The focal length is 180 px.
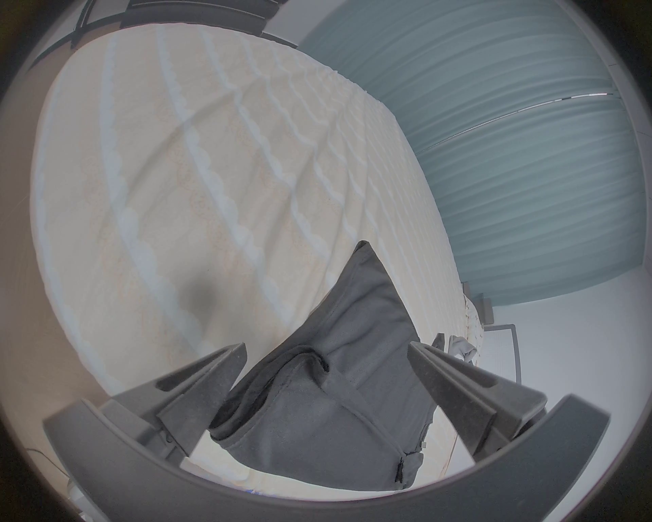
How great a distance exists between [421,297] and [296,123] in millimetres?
471

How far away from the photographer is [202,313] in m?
0.109

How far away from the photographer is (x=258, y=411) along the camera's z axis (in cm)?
10.8

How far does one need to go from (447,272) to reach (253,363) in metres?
0.994

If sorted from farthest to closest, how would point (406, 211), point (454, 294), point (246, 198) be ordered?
1. point (454, 294)
2. point (406, 211)
3. point (246, 198)

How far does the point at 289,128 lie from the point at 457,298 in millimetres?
1249

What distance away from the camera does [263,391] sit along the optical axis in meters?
0.117

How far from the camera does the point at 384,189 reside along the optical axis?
0.388 metres

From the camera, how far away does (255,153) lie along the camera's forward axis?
165mm

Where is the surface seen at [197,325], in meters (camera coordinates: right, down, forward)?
(-0.091, 0.046, 0.104)

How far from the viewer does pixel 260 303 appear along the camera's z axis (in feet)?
0.469

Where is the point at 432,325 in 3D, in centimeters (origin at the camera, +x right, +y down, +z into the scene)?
(33.0, 19.7, 47.2)

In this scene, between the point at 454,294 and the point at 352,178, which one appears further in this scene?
the point at 454,294

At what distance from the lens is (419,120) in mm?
1045

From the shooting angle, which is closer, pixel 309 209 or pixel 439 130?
pixel 309 209

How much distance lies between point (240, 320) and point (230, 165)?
14.1 centimetres

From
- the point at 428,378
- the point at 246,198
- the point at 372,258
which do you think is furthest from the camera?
the point at 372,258

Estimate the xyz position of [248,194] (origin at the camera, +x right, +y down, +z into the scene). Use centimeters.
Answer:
(-7.2, -6.2, 15.2)

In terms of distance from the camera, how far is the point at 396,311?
0.972 ft

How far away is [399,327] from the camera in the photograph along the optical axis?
29.5 cm

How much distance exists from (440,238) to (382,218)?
71.0 cm

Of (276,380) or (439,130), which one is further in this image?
(439,130)

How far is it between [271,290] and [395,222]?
34.3 cm
